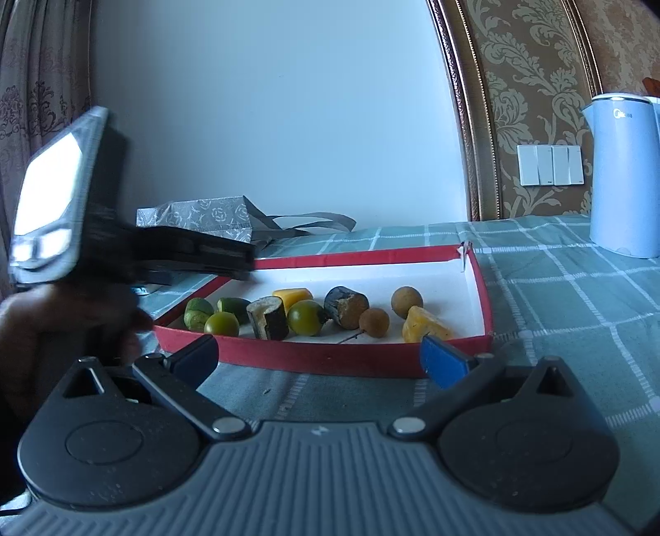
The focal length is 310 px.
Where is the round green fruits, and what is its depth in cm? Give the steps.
Pixel: (305, 317)
Opposite edges: (303, 300), (305, 336)
Apparent size = sqrt((305 - 303)^2 + (336 - 300)^2) = 36 px
Physical size ≈ 3.3 cm
Depth = focal length * physical size / apparent size = 310 * 3.3 / 36 = 28.4 cm
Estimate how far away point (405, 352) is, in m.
0.191
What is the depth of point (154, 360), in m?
0.083
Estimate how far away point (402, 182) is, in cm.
71.8
